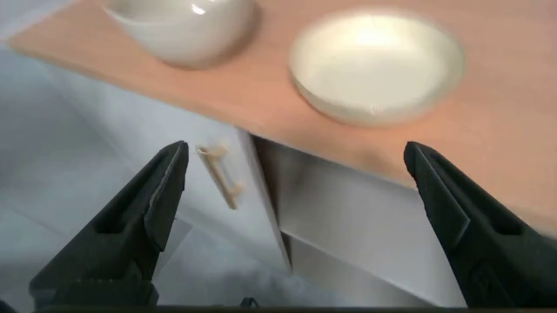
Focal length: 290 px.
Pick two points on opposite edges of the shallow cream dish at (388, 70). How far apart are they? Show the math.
True size ≈ 14.4 cm
Edges: (289, 58), (459, 79)
Apparent size = √((459 − 289)² + (79 − 58)²) = 171 px
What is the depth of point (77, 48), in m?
0.413
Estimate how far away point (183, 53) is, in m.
0.282
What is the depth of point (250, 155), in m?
0.365
